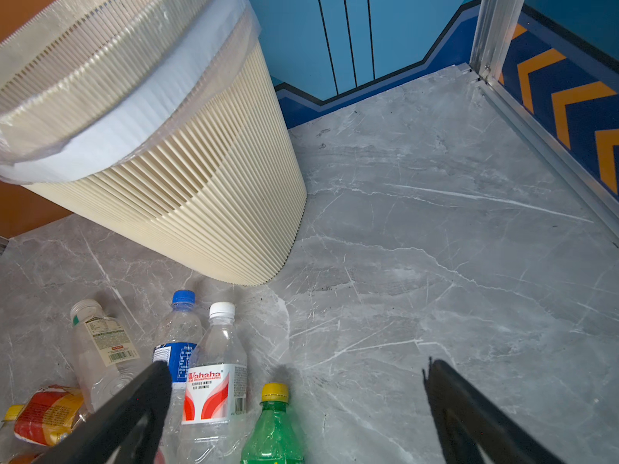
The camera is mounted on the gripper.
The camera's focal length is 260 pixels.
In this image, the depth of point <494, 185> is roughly 353 mm.
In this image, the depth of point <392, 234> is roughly 361 mm.
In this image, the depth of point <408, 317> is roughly 309 mm.
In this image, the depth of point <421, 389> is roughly 276 mm.
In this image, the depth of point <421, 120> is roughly 437 mm.
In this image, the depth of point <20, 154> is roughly 133 mm.
